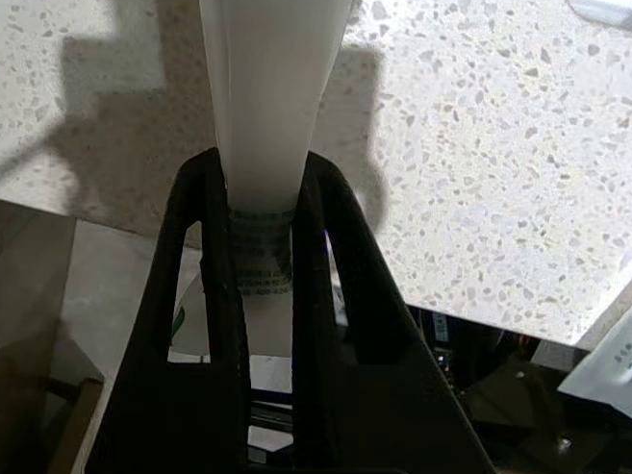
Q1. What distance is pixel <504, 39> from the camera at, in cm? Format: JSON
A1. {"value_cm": 23.9}

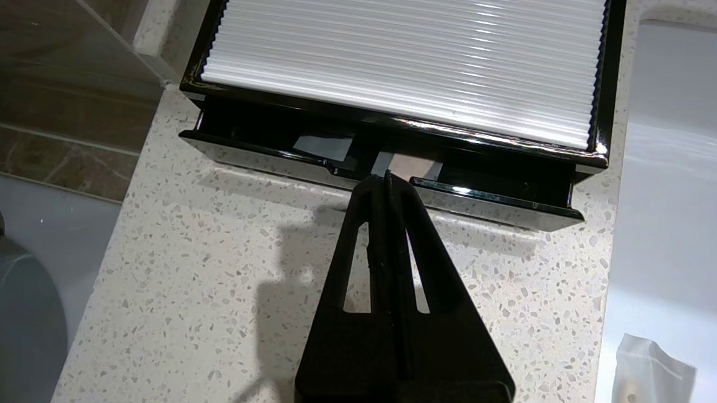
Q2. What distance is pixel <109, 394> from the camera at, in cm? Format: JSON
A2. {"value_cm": 24.3}

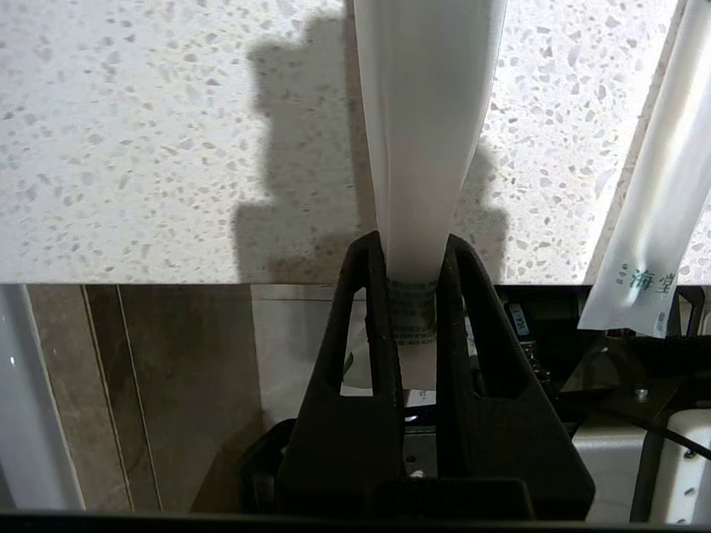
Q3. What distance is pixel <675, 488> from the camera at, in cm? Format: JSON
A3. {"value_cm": 34.2}

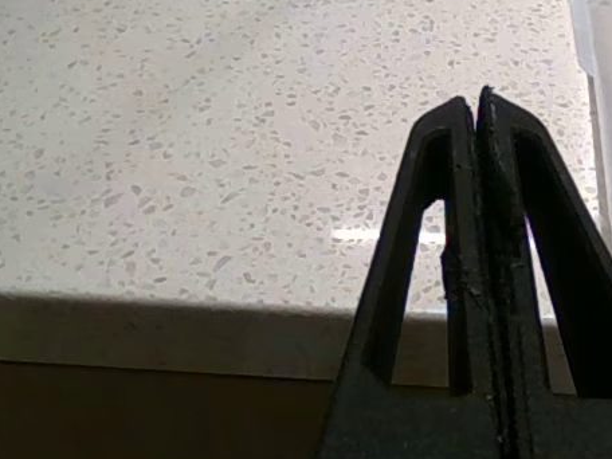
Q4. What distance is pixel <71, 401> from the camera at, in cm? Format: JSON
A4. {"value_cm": 35.5}

